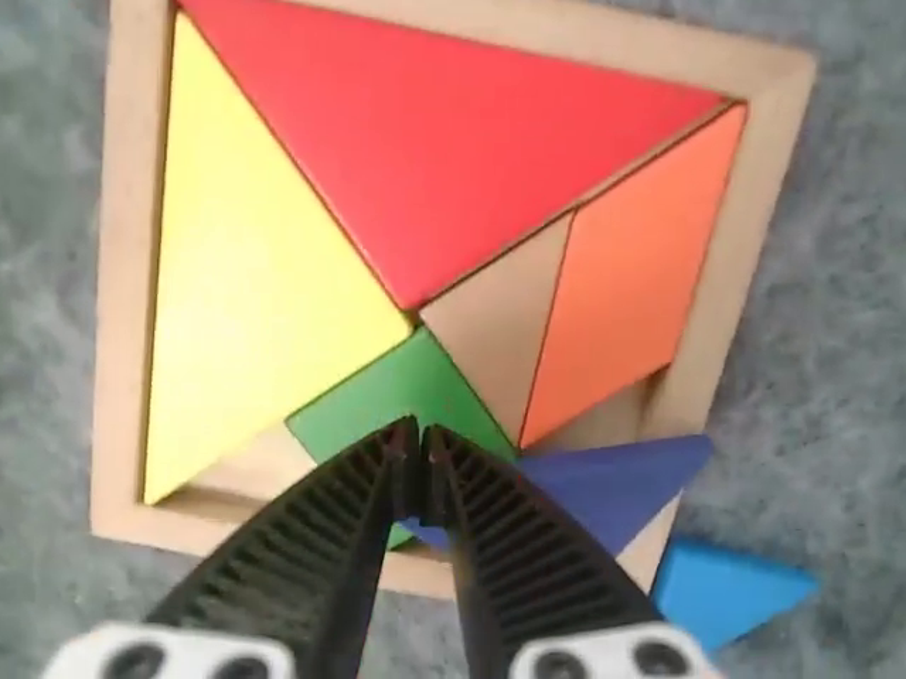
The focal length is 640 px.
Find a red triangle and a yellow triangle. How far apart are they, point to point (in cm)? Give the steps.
Red triangle: at (440, 142), depth: about 11.6 cm
Yellow triangle: at (242, 313), depth: about 12.6 cm
Offset in the image plane: about 4.9 cm
Depth offset = 12.6 - 11.6 = 1.0 cm
Distance = sqrt(offset in the image plane^2 + depth offset^2) = sqrt(4.9^2 + 1.0^2) = 5.0 cm
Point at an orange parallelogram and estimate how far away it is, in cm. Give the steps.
Location: (630, 270)
Edge pixels: (564, 256), (690, 294)
Apparent size = sqrt((690 - 564)^2 + (294 - 256)^2) = 132 px
Physical size: about 2.5 cm
Depth = focal length * physical size / apparent size = 640 * 2.5 / 132 = 12.1 cm
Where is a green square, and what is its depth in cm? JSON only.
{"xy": [404, 403], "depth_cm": 12.9}
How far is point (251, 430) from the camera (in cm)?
13.3
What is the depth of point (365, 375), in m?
0.128
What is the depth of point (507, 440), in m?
0.130
